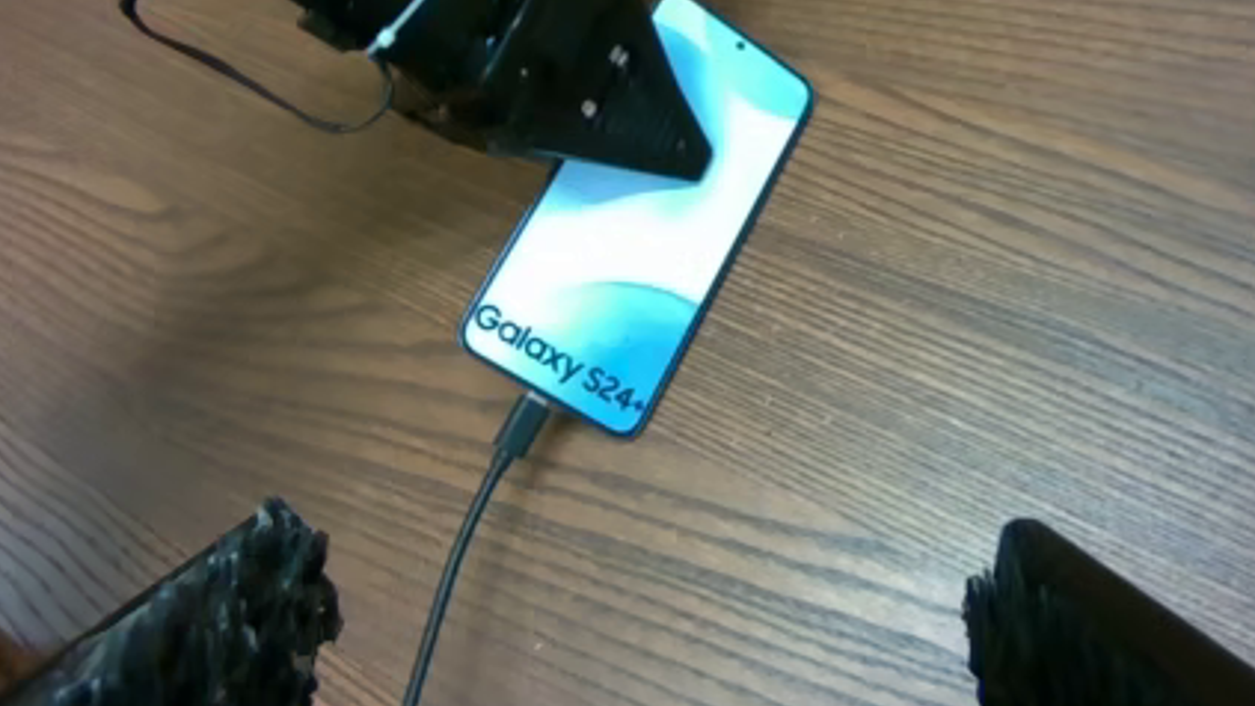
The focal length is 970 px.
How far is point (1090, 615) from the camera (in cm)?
7.4
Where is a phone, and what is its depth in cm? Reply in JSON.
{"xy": [621, 250], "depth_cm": 36.0}
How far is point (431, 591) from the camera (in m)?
0.35
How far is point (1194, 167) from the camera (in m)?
0.34
